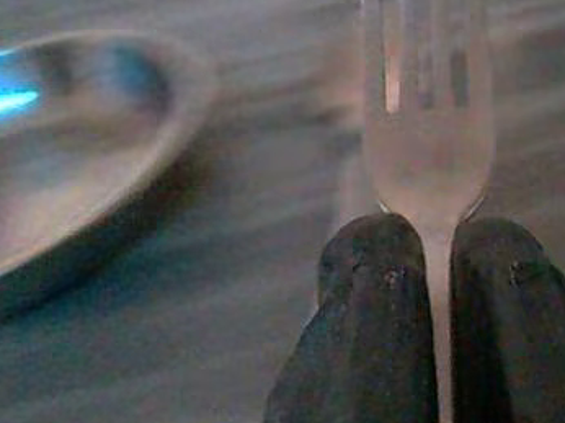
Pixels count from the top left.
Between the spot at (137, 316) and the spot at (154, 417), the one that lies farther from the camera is the spot at (137, 316).
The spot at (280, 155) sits twenty-six centimetres from the camera.
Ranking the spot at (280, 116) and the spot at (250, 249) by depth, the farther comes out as the spot at (280, 116).
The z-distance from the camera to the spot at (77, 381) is twenty centimetres.
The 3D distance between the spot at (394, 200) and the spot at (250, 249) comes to eleven centimetres.
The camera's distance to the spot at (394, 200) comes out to eleven centimetres.
